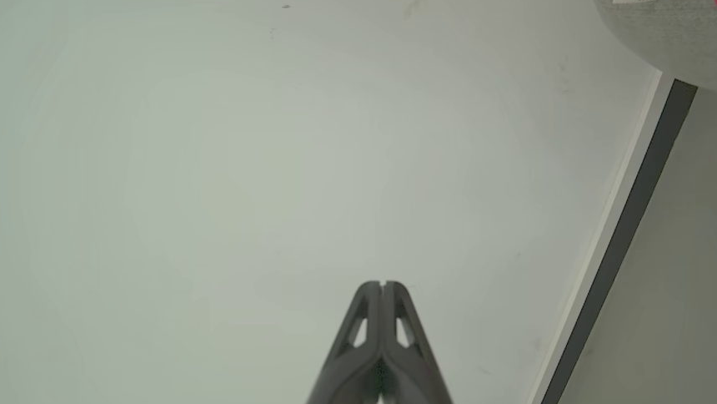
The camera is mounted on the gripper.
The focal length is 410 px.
depth of point (x=151, y=117)
Report lengths in cm. Roughly is fine. Return JSON.
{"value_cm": 61}
how far away is point (x=620, y=192) from the camera in this shot
Report lengths in cm. Roughly is fine. Return JSON.
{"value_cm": 64}
Tell me which of point (x=698, y=1) and point (x=0, y=148) is more distant from the lens. Return JSON.
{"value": "point (x=0, y=148)"}
Roughly how far is point (x=620, y=192) from point (x=0, y=148) in the actual scene in cm? Roughly is fine. Return JSON.
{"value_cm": 93}
